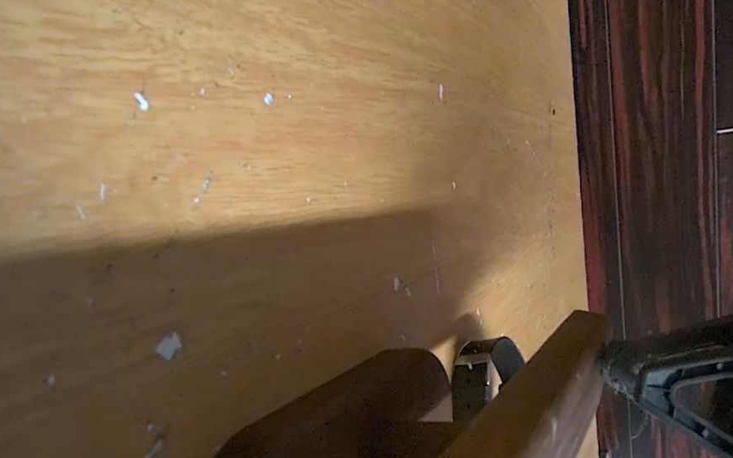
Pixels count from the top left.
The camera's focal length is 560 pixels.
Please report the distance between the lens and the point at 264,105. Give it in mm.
201
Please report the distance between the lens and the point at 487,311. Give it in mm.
356
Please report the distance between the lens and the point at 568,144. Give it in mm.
578
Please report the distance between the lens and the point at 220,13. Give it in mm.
190
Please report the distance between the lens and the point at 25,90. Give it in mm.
140
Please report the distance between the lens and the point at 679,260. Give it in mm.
606
